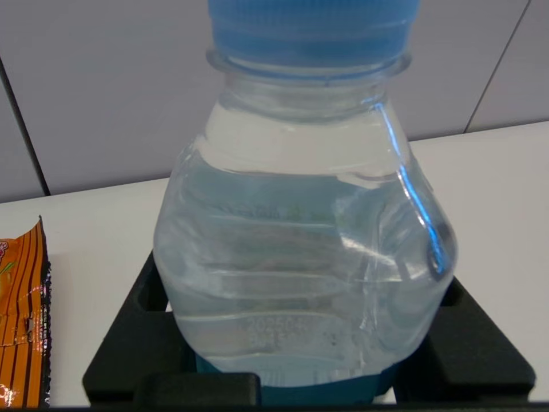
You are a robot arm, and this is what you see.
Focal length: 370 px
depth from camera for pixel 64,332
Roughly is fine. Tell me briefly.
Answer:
Pixel 64,332 sits 0.18 metres from the camera.
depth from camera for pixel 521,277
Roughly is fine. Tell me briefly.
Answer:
Pixel 521,277 sits 0.25 metres from the camera.
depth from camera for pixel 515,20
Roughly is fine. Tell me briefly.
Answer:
Pixel 515,20 sits 0.33 metres from the camera.
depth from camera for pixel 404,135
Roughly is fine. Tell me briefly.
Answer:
Pixel 404,135 sits 0.36 metres from the camera.
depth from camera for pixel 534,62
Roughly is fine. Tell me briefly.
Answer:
Pixel 534,62 sits 0.37 metres from the camera.
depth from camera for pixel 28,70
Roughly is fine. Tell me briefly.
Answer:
Pixel 28,70 sits 0.21 metres from the camera.
